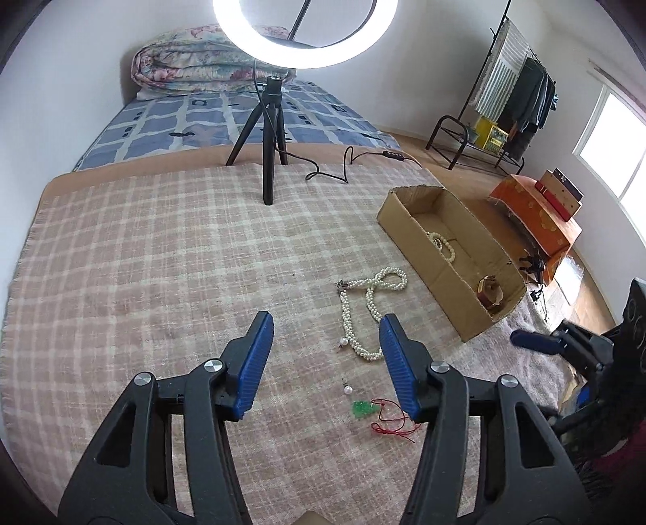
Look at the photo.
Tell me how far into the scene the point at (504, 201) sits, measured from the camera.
roughly 1.413 m
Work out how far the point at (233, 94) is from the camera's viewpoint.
roughly 0.820 m
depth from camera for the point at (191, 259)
roughly 0.279 m
